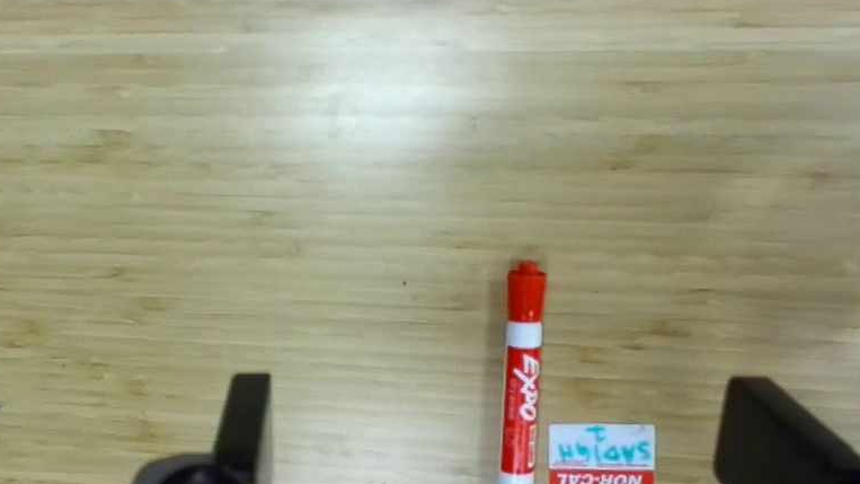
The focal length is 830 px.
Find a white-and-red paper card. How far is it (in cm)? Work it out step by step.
Location: (603, 454)
Endpoints: (549, 460), (655, 460)
Apparent span = 655 - 549 = 106 px
True span ≈ 5.2 cm
Distance from the camera = focal length * true span / apparent span = 830 * 5.2 / 106 = 40.7 cm
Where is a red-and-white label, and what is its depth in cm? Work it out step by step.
Location: (523, 358)
Endpoints: (516, 473), (524, 349)
Apparent span = sqrt((524 - 516)^2 + (473 - 349)^2) = 124 px
True span ≈ 6.2 cm
Distance from the camera = focal length * true span / apparent span = 830 * 6.2 / 124 = 41.5 cm
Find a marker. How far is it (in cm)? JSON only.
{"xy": [523, 279], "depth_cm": 38.7}
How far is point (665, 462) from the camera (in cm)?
41.1
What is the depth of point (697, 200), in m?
0.382
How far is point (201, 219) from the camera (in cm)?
42.4
